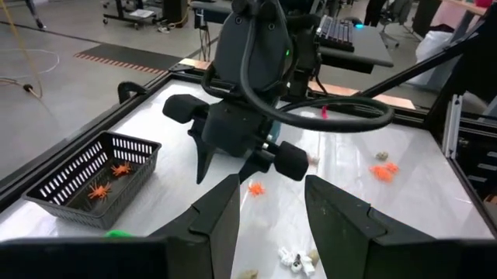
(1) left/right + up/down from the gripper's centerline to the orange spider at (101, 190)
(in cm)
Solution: 24.2 cm to the left and 14.7 cm down
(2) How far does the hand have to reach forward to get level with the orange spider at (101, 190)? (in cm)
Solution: about 24.0 cm
